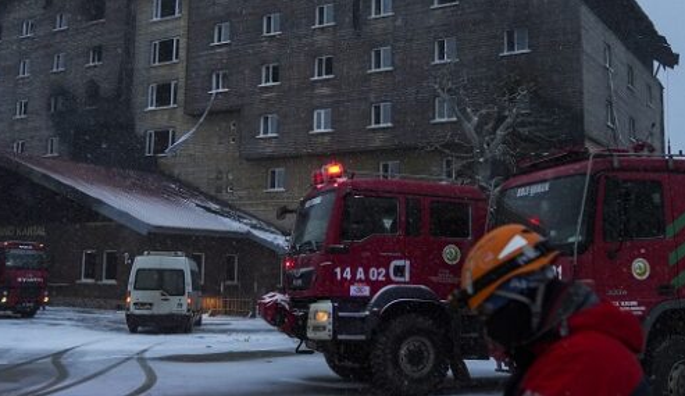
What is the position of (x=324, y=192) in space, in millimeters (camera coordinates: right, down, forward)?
(-273, -84, 11479)

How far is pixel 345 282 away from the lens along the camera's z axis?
10.7m

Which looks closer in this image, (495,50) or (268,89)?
(495,50)

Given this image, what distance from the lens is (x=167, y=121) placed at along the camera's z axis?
40.6 meters

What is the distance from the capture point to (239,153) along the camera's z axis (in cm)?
3738

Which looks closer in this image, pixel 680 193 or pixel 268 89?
pixel 680 193

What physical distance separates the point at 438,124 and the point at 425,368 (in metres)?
21.8

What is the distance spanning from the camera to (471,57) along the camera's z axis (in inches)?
1230

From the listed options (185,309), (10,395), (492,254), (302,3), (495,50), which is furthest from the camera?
(302,3)

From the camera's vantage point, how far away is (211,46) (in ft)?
127

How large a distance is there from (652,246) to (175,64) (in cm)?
3564

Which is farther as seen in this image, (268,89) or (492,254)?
(268,89)

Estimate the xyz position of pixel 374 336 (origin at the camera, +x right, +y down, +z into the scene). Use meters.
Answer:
(0.45, 1.96, 10.65)

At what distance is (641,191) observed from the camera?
828 centimetres

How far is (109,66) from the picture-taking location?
4269 centimetres

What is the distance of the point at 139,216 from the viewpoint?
28096 millimetres

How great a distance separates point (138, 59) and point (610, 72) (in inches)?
983

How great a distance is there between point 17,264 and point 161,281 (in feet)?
25.8

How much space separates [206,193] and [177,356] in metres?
23.1

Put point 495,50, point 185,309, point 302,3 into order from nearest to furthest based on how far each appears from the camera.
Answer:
point 185,309
point 495,50
point 302,3

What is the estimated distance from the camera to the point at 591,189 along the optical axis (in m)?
8.18

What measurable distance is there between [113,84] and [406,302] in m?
35.4

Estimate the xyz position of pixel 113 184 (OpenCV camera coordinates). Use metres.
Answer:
(-9.97, -0.60, 33.00)
